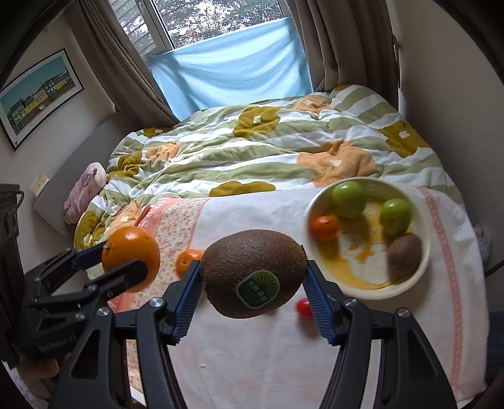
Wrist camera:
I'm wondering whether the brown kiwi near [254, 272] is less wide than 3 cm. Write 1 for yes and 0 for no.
0
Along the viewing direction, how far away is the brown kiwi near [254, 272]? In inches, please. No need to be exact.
approximately 4 in
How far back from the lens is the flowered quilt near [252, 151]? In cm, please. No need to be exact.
approximately 77 cm
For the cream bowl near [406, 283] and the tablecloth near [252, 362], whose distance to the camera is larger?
the tablecloth
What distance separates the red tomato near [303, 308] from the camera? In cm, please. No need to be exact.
approximately 20 cm
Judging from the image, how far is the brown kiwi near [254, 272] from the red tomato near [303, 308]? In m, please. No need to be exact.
approximately 0.15 m
